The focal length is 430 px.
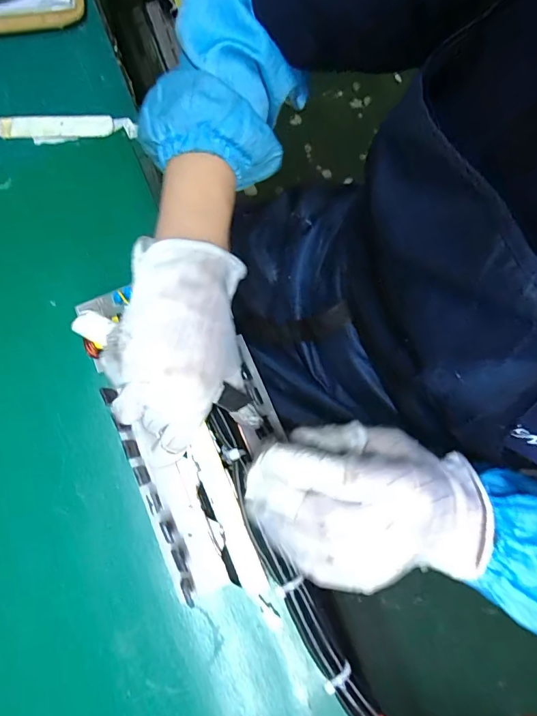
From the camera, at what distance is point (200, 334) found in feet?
0.900

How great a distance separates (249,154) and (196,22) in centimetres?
8.9

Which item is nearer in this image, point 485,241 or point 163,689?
point 485,241

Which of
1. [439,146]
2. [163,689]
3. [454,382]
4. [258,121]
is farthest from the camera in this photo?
[163,689]

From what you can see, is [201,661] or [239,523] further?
[201,661]

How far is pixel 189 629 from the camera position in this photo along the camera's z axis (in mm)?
334

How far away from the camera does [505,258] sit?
205 mm

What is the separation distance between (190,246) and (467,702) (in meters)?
1.275

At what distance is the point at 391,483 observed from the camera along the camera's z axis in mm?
233

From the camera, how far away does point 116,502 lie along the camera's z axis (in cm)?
34.7

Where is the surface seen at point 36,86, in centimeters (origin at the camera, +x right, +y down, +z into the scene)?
(-24.1, -27.8, 41.1)

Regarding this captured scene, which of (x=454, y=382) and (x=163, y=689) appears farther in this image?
(x=163, y=689)

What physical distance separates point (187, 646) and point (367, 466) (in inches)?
8.89

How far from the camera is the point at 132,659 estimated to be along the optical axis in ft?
1.064

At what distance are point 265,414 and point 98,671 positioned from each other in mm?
236

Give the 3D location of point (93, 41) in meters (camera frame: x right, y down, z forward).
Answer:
(-0.186, -0.331, 0.426)

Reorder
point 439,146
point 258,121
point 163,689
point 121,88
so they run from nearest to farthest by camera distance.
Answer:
point 439,146 < point 258,121 < point 163,689 < point 121,88

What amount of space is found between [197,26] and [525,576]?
410mm

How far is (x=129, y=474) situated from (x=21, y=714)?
18.8 cm

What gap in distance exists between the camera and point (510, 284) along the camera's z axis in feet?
0.686

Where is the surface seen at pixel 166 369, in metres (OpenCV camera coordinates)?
(-0.066, 0.008, 0.261)

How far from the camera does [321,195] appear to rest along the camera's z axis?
21.90 inches

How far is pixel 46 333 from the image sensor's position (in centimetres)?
36.6
